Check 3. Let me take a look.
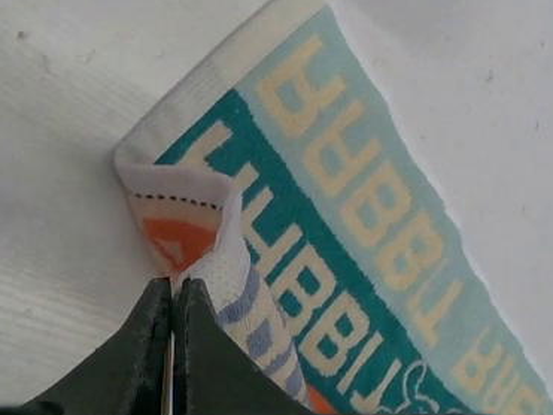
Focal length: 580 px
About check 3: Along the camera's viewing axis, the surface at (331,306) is 0.312 metres out.
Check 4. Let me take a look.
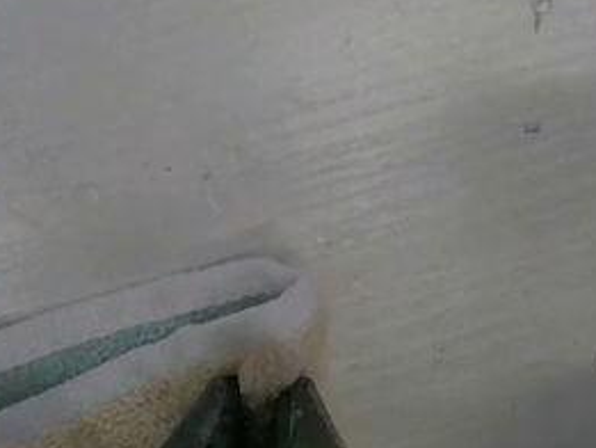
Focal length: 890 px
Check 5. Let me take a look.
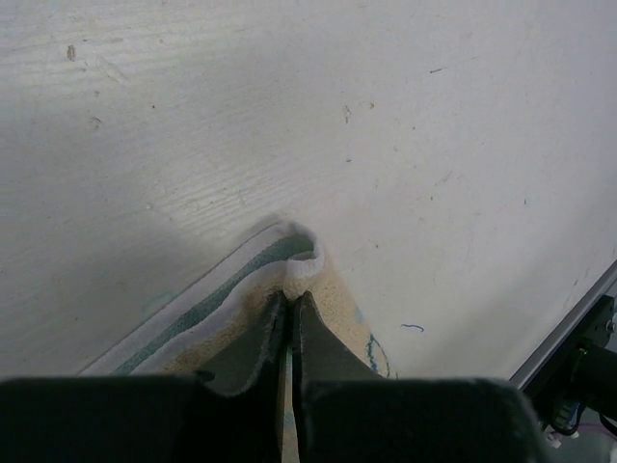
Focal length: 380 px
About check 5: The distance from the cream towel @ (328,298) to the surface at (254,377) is 0.104 metres.
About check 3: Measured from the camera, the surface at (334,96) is 0.279 metres away.
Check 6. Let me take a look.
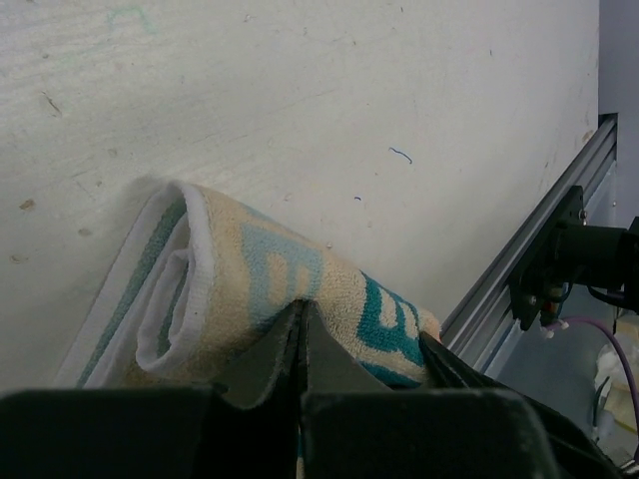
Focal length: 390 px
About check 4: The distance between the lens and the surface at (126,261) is 0.145 metres.
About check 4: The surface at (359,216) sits 0.148 metres from the camera.
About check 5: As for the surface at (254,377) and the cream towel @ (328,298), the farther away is the cream towel @ (328,298).
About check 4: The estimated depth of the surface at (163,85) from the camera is 0.136 metres.
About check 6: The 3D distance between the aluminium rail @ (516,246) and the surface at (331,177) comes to 0.251 metres.
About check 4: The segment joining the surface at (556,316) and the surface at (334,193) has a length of 0.048 metres.
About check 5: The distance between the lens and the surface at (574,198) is 0.330 metres.
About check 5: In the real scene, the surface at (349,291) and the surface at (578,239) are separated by 0.296 metres, point to point.
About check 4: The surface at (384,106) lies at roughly 0.142 metres from the camera.
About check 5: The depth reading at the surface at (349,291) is 0.188 metres.
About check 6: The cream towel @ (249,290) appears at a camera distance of 0.121 metres.
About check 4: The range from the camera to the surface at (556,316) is 0.160 metres.
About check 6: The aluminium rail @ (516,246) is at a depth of 0.366 metres.
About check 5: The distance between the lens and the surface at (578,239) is 0.360 metres.
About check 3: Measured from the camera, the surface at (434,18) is 0.306 metres away.
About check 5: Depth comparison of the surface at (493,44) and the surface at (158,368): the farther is the surface at (493,44).
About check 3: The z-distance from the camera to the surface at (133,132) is 0.226 metres.
